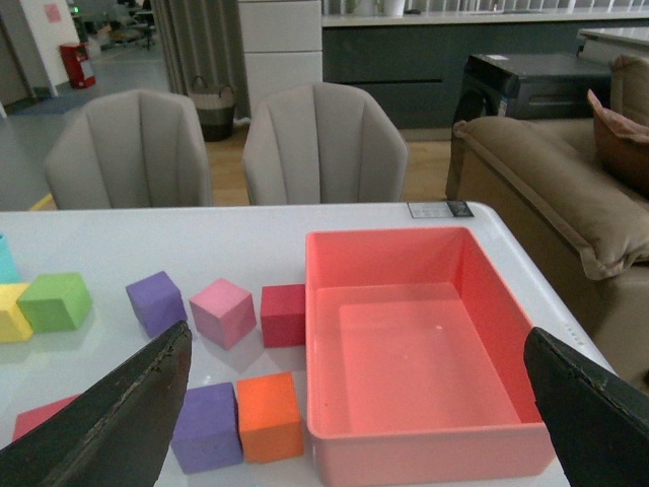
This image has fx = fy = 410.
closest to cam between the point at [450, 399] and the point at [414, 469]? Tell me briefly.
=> Looks like the point at [414, 469].
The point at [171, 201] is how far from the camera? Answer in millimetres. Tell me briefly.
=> About 1199 mm from the camera.
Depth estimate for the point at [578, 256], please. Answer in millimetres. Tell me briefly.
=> Maybe 994 mm.
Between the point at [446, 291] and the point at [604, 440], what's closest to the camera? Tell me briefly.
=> That would be the point at [604, 440].
